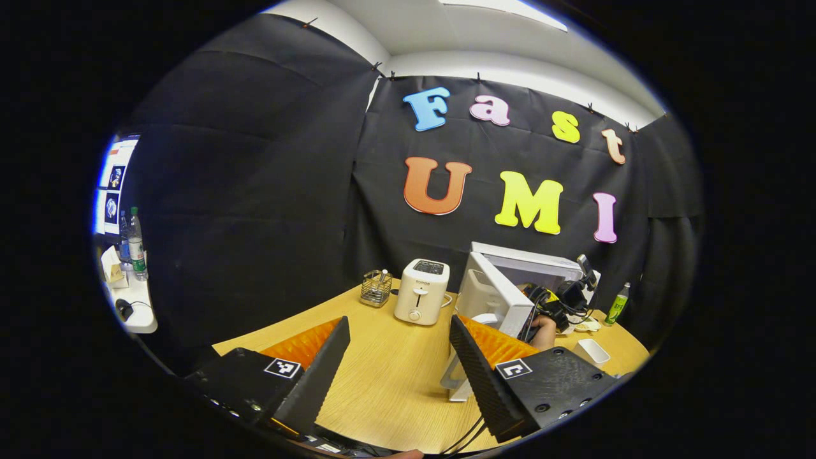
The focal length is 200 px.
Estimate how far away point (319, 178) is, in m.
0.768
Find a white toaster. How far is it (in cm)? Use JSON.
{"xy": [423, 282], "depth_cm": 46.6}
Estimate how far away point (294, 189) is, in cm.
69.3
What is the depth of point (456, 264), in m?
0.891
